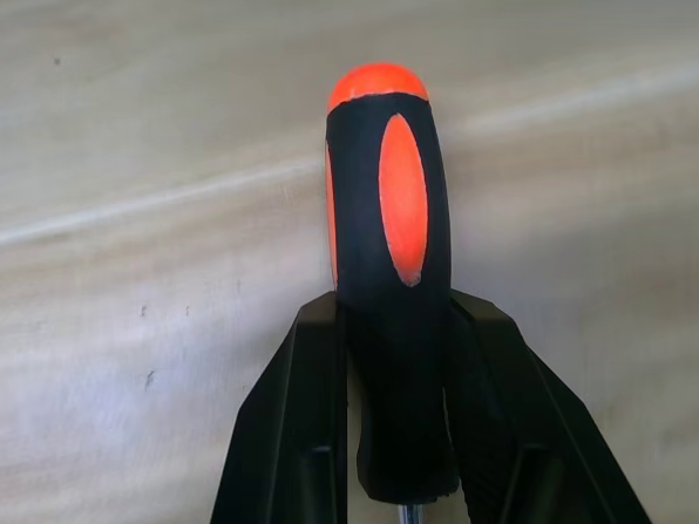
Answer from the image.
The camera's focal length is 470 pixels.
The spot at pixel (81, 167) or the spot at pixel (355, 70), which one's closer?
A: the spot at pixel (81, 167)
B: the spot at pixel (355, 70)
B
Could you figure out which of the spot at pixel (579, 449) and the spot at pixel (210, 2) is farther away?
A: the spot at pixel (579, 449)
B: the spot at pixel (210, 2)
B
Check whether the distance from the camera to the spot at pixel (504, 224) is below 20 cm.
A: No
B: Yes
B
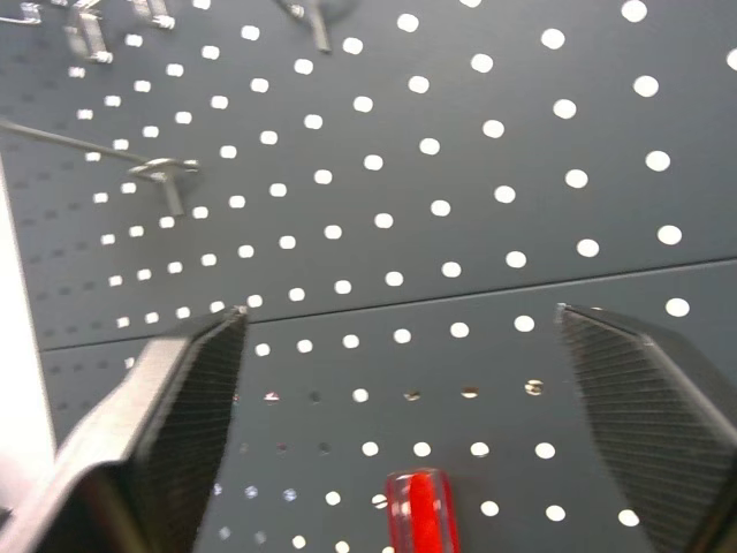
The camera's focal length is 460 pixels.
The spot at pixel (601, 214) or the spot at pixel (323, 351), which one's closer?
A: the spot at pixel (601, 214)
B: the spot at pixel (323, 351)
A
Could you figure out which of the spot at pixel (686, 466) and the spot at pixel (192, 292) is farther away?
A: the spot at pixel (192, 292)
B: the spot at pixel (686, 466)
A
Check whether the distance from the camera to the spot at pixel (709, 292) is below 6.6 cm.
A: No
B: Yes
A
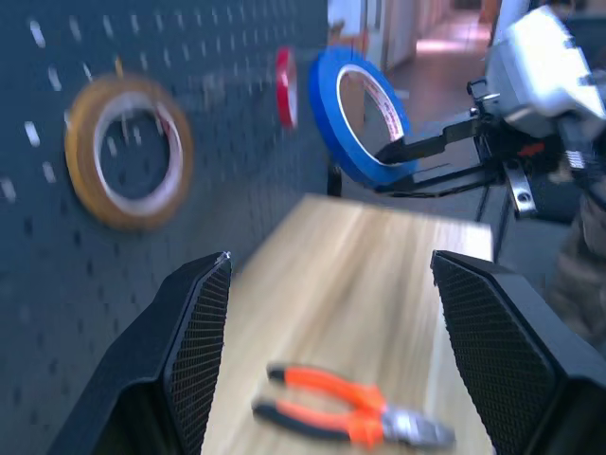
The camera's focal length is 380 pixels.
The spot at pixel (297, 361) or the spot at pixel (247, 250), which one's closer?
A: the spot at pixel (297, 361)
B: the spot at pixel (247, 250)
A
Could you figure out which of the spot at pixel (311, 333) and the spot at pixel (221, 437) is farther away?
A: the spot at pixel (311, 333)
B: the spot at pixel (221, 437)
A
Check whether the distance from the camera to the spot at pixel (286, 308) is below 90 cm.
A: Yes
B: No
A
